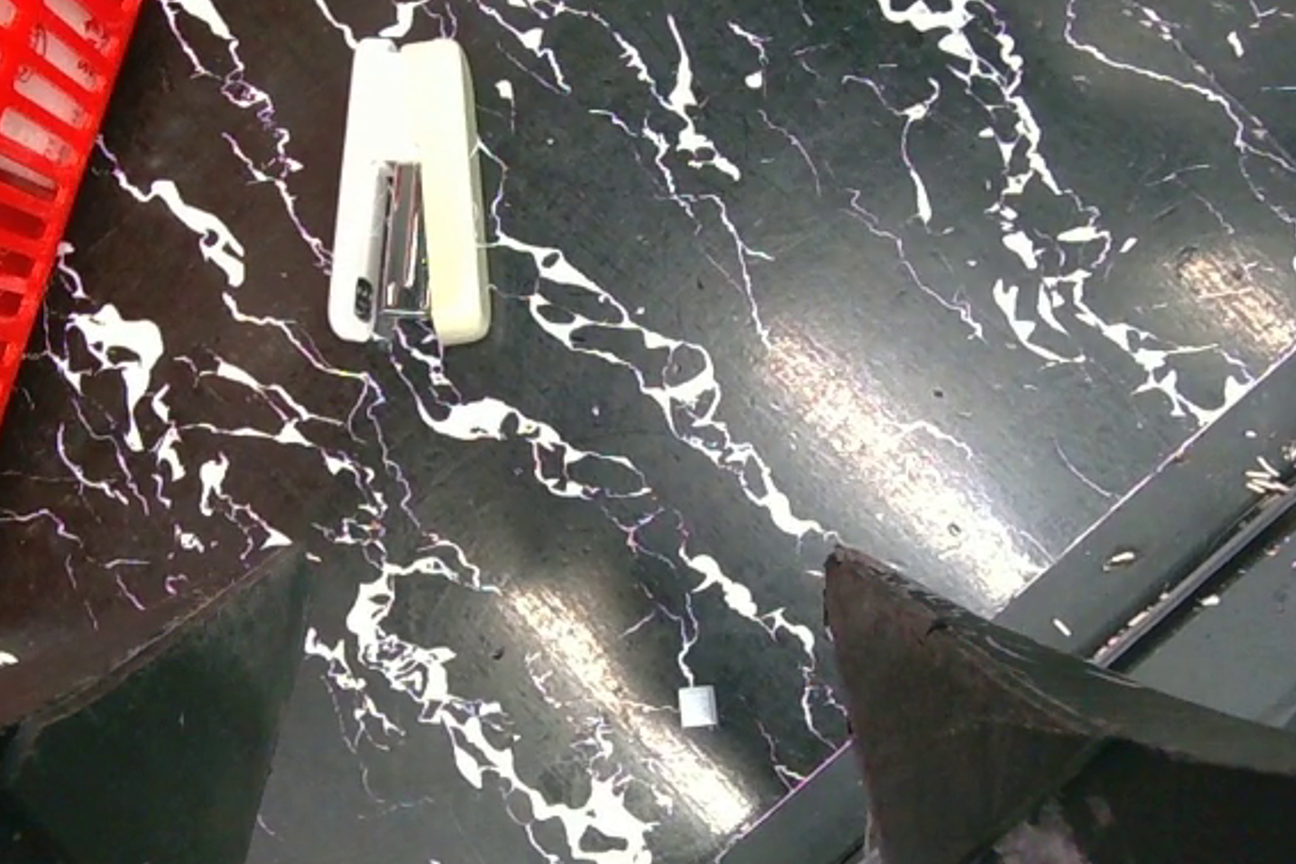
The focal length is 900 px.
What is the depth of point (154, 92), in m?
0.341
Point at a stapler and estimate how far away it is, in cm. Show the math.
Location: (409, 225)
Edge pixels: (409, 44), (409, 317)
Size in pixels = 317 - 44 = 273 px
True size ~ 9.2 cm
Distance from the camera = focal length * true size / size in pixels = 900 * 9.2 / 273 = 30.3 cm
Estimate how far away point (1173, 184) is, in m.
0.306
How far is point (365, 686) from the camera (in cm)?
33.1
